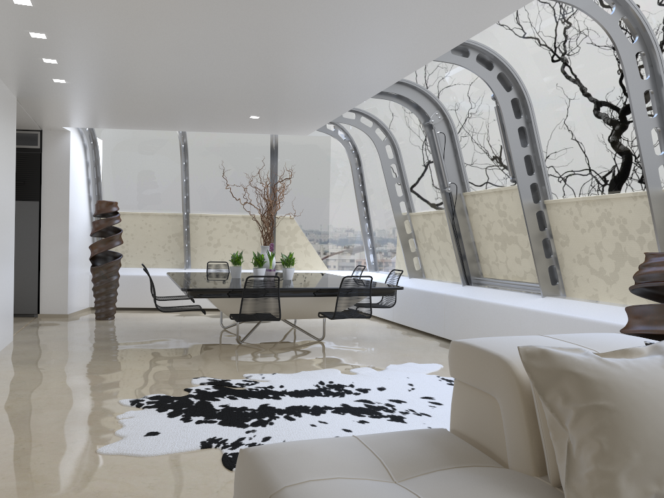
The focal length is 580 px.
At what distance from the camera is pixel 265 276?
5620 millimetres

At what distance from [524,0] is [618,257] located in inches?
102

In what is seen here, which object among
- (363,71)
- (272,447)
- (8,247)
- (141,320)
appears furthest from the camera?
(141,320)

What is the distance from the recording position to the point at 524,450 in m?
1.99

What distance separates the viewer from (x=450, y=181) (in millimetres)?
7287

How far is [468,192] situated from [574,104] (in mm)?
2043

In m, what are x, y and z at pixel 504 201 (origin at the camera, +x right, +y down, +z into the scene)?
(1.97, -0.54, 6.57)

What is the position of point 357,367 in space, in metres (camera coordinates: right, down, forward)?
(0.26, 1.19, 5.79)

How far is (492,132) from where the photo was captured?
6548mm

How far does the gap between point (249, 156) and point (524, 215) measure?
5560mm

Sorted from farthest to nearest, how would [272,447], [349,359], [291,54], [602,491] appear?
[349,359], [291,54], [272,447], [602,491]

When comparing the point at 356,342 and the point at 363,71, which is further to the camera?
the point at 356,342

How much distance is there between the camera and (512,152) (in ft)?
19.2

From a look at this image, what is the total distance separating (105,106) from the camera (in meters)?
7.18

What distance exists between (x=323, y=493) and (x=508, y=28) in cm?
471

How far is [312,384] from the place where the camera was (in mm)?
5005

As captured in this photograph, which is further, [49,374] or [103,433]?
[49,374]

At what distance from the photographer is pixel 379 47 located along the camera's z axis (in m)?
4.83

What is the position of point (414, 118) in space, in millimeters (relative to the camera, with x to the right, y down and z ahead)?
(1128, -1788, 7910)

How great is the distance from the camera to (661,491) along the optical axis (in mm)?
1597

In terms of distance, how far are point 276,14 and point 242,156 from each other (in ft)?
19.8

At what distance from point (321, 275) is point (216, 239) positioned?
2673mm

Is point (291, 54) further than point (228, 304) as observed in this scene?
No
